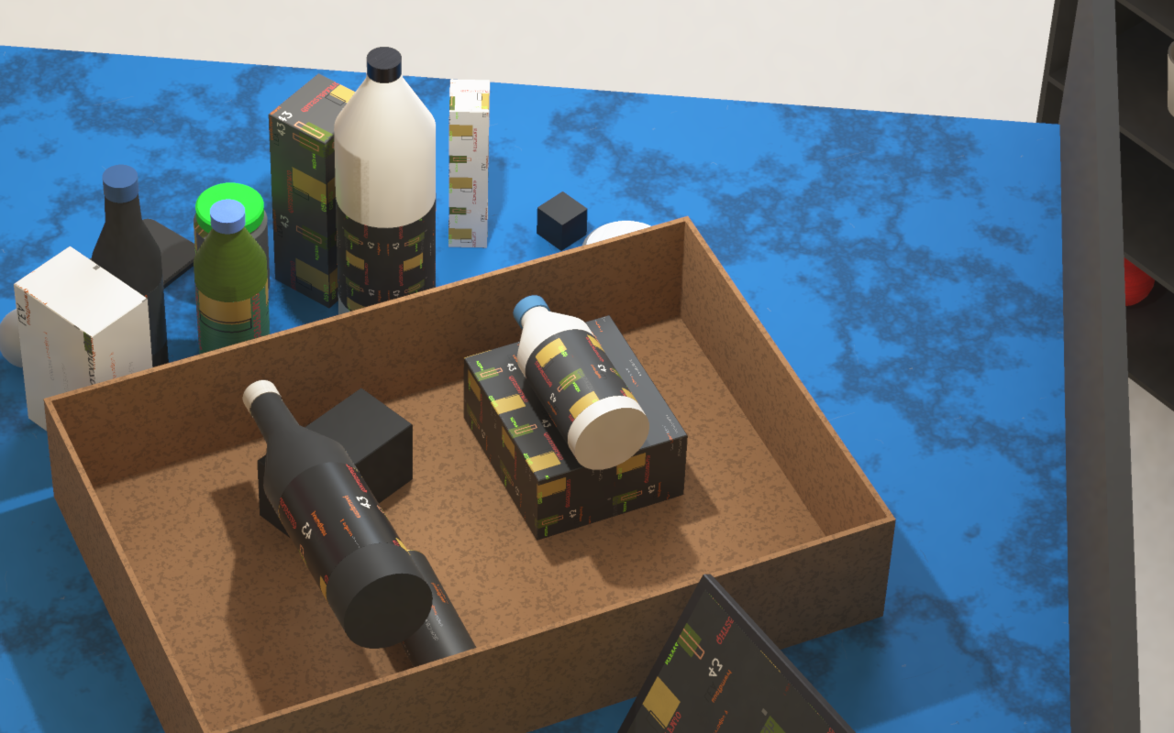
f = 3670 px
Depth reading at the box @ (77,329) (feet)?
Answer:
Approximately 10.1 ft.
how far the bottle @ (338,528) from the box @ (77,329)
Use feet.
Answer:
Approximately 1.0 ft.
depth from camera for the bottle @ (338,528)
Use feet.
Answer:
Approximately 9.6 ft.
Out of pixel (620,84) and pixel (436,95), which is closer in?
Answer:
Pixel (436,95).
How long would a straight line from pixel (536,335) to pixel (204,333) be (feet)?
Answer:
Approximately 1.0 ft.
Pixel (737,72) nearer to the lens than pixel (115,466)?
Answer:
No.
